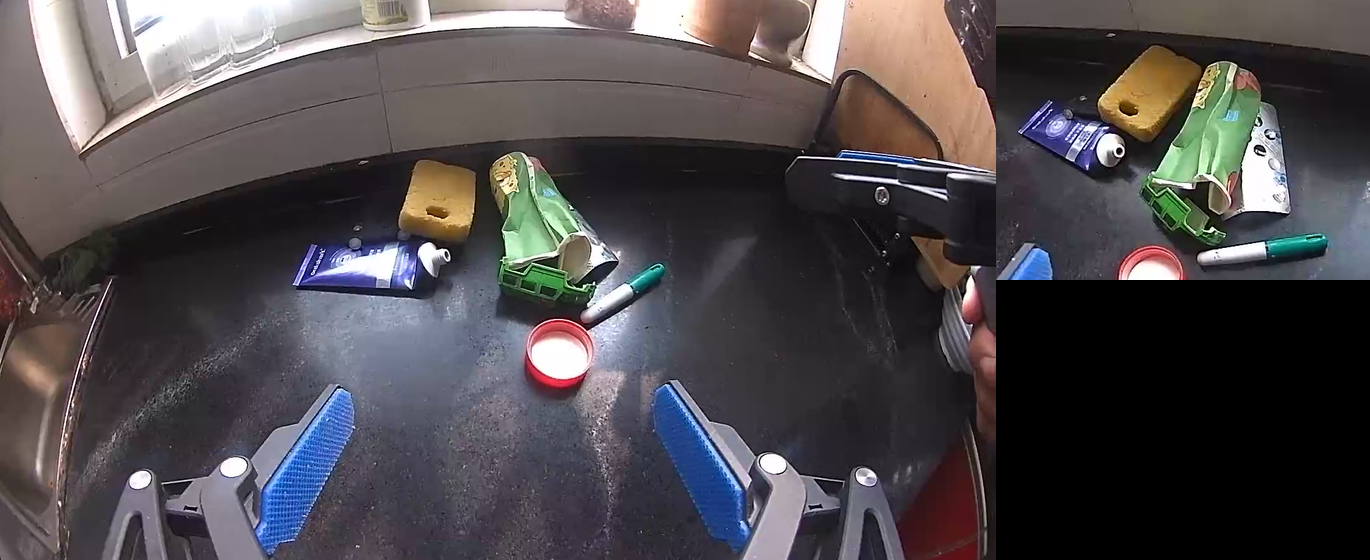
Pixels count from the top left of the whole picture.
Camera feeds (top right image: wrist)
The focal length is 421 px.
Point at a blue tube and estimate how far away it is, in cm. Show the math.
Location: (1074, 137)
Endpoints: (1063, 158), (1086, 118)
Size in pixels = √((1086 − 1063)² + (158 − 118)²) = 46 px
True size ≈ 4.8 cm
Distance = focal length × true size ÷ size in pixels = 421 × 4.8 ÷ 46 = 43.9 cm
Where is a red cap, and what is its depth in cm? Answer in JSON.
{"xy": [1151, 277], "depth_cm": 31.2}
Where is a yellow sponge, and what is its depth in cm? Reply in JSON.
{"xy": [1149, 92], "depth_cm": 39.9}
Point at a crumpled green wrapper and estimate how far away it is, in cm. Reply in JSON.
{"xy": [1212, 127], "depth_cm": 33.8}
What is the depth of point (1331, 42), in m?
0.39
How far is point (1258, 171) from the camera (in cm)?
34.8
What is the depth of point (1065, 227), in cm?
35.7
